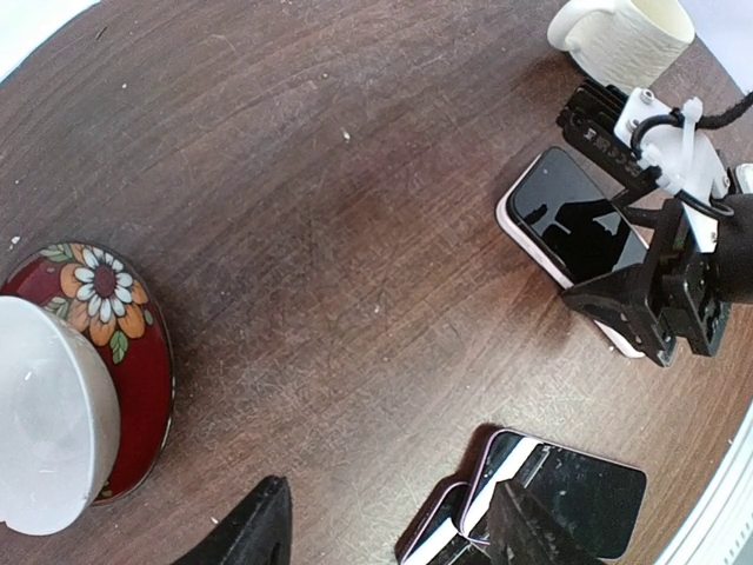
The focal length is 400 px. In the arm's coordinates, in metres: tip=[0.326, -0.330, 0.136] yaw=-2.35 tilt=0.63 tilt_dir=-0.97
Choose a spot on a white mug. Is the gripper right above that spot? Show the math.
White mug: at (624, 41)
Where the gripper would land: (360, 430)
Error right in the picture ≈ 0.195 m
Error up in the picture ≈ 0.277 m
Picture right, in the arm's axes = (cos(yaw), sin(yaw)) = (cos(-2.35), sin(-2.35)) = (-0.703, -0.711)
Picture up, in the arm's axes = (-sin(yaw), cos(yaw)) = (0.711, -0.703)
Move = error right · picture right + error up · picture up = 0.195 · (-0.703, -0.711) + 0.277 · (0.711, -0.703) = (0.060, -0.333) m
Target = tip + move = (0.326, -0.330) + (0.060, -0.333) = (0.386, -0.663) m
Length of the move = √(0.060² + (-0.333)²) = 0.338 m
Lined up (within 0.02 m)? 0.338 ≥ 0.02, so no
